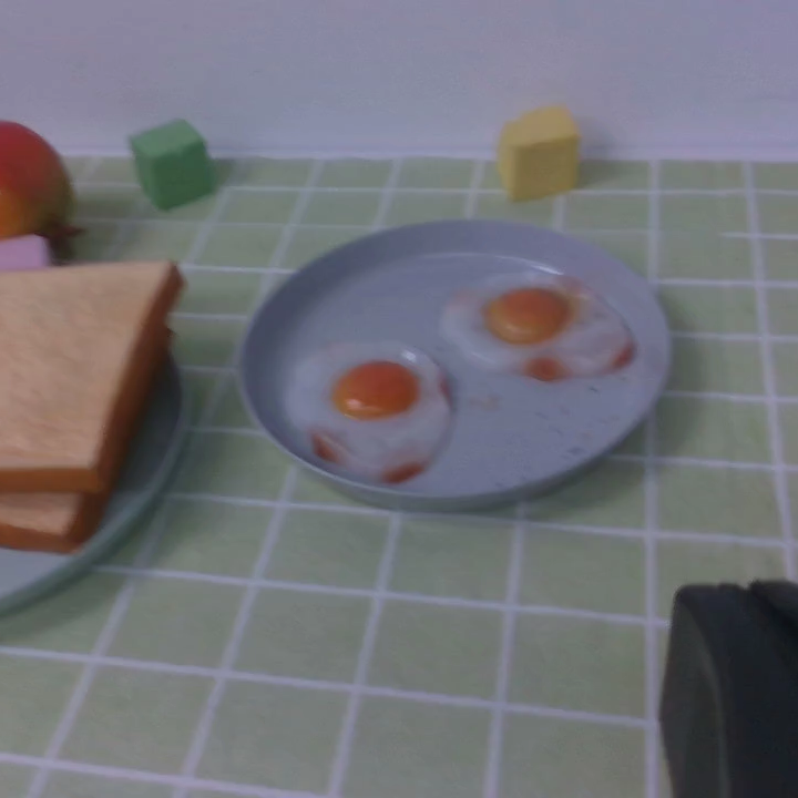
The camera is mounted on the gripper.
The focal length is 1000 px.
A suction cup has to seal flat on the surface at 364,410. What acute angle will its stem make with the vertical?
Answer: 11°.
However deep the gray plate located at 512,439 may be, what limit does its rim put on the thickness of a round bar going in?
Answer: 0.18m.
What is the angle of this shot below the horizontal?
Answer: 42°.
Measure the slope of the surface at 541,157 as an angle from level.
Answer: 89°.
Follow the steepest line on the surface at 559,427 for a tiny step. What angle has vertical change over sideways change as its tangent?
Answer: 0°.
